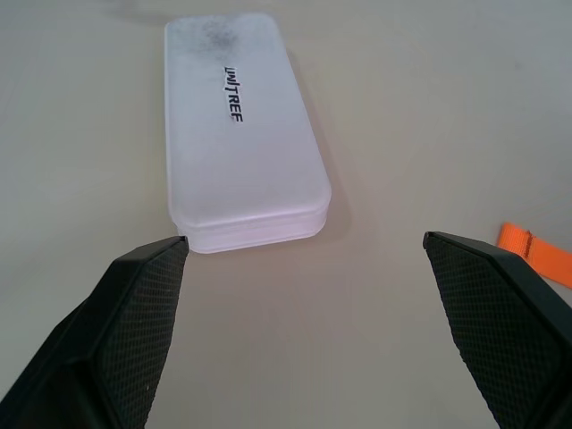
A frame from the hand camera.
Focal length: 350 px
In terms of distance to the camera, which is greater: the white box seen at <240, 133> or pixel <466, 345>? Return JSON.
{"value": "white box seen at <240, 133>"}

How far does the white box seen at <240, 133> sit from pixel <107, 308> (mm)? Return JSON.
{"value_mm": 133}

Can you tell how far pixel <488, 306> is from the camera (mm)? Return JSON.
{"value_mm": 72}

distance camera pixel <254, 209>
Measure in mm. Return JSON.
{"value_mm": 160}

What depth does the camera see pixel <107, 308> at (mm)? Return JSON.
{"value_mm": 61}

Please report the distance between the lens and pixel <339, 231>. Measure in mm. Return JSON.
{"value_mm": 190}

